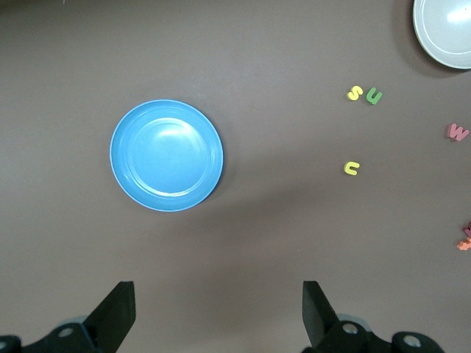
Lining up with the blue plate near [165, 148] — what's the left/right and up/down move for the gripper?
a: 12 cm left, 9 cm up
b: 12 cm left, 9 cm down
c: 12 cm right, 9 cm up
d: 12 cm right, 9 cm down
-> a
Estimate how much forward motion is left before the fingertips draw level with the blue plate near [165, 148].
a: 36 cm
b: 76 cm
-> a
